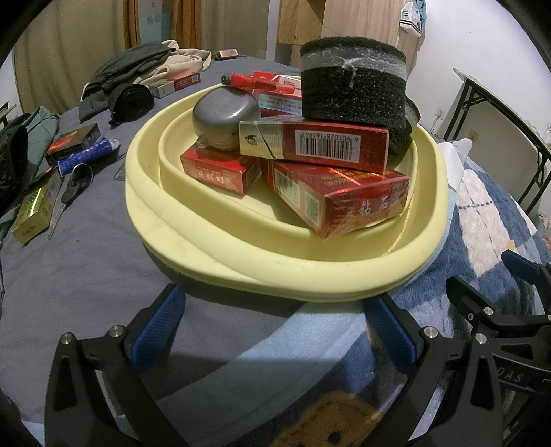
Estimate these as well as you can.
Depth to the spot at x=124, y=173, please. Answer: 16.0 cm
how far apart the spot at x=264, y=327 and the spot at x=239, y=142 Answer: 10.5 cm
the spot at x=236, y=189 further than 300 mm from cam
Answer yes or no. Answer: no
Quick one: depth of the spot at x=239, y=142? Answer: 11.8 cm
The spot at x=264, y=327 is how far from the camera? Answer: 10.0 cm
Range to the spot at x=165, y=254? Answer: 8.0 cm
